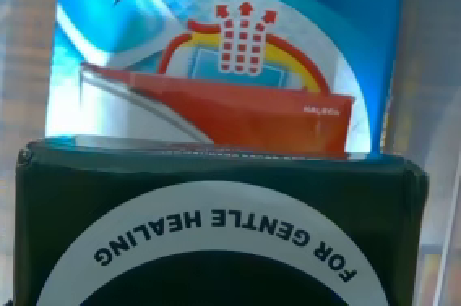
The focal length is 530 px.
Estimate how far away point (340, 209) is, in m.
0.078
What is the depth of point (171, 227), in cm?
7.6
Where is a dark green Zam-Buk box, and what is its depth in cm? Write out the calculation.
Location: (216, 261)
Endpoints: (16, 291), (410, 300)
Apparent span = sqrt((410 - 16)^2 + (300 - 291)^2) = 394 px
Actual span: about 6.0 cm
Depth = focal length * actual span / apparent span = 530 * 6.0 / 394 = 8.1 cm
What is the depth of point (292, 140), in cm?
15.5
